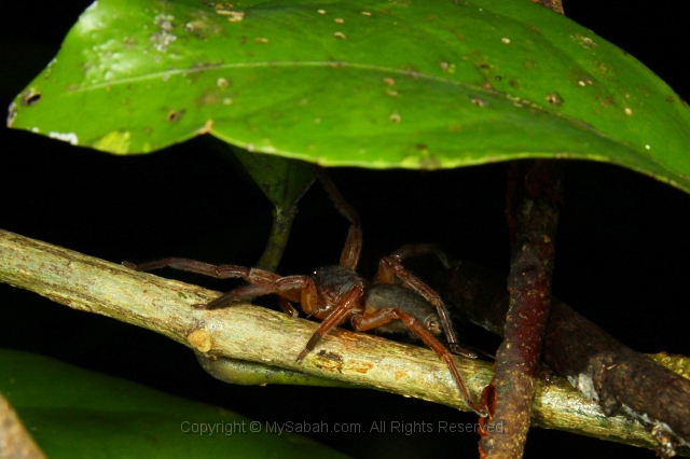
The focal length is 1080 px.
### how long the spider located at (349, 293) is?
roughly 57 mm

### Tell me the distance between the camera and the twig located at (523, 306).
roughly 133 mm

